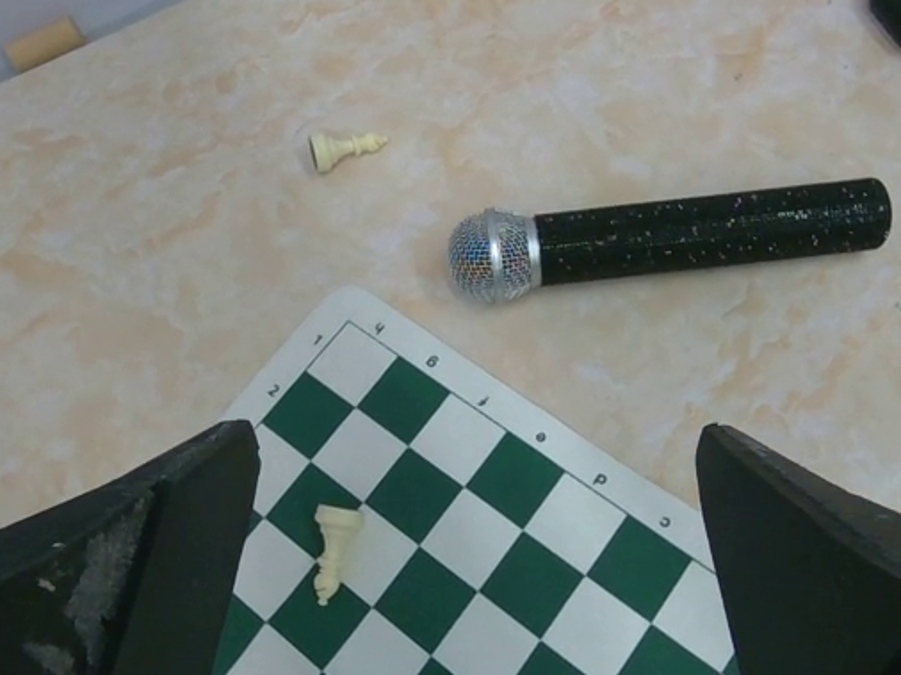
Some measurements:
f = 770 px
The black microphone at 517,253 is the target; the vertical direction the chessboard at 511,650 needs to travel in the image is up.
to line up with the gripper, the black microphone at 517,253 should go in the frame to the left.
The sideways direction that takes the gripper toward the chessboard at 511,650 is right.
